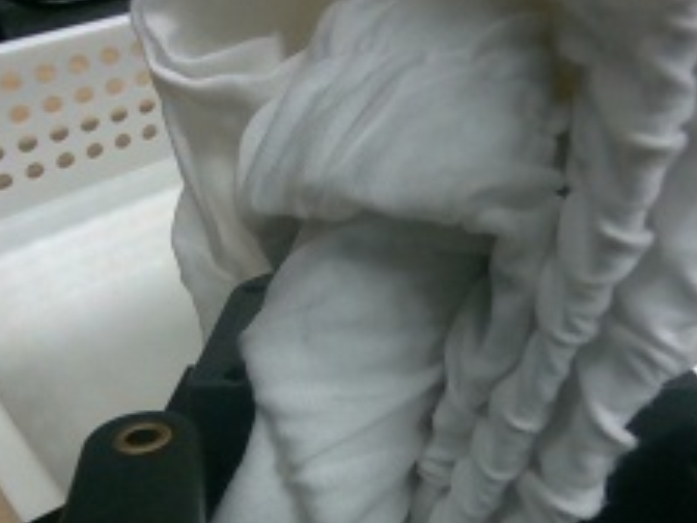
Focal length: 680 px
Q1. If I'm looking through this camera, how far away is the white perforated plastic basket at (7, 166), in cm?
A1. Maybe 30.9 centimetres.

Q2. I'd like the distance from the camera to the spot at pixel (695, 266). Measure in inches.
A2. Somewhere near 2.2 inches.

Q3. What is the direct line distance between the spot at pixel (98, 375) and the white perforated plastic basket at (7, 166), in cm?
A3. Straight line: 10.7 centimetres.

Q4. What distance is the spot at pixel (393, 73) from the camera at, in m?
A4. Depth: 0.074 metres.

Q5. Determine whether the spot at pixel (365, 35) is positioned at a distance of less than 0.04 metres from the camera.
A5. no

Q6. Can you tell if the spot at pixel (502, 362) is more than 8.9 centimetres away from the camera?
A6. no

